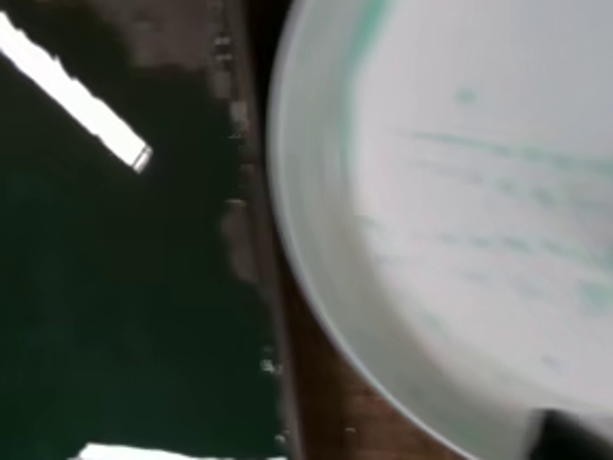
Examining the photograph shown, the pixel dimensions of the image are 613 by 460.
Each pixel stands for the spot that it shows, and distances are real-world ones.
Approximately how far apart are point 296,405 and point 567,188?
0.113m

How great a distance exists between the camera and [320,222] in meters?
0.208

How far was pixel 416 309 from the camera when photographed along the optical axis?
0.216m

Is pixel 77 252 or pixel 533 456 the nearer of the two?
pixel 533 456

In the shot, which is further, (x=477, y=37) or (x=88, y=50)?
(x=88, y=50)

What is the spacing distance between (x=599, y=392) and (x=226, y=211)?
0.124 metres

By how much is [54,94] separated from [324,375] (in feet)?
0.442

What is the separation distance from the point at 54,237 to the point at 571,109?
17.7 centimetres

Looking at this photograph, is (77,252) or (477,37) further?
(77,252)

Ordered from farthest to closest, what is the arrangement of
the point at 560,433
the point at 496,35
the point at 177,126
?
the point at 177,126 → the point at 496,35 → the point at 560,433

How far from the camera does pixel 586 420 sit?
213 millimetres

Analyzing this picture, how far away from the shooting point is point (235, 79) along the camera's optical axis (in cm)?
21.6

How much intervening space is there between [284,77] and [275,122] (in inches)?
0.50

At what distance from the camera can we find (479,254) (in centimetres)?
21.0

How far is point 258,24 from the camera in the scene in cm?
21.1

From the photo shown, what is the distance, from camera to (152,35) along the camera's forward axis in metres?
0.219

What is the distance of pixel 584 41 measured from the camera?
0.189 metres

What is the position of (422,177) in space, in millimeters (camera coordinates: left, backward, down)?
(-34, -208, -16)

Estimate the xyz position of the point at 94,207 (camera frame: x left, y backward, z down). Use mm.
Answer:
(76, -241, -8)

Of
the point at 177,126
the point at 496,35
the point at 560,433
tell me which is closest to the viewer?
the point at 560,433

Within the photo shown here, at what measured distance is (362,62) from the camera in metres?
0.201

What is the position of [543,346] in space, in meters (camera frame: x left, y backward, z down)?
(-0.068, -0.212, 0.033)

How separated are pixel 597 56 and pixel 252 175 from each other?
0.105 m
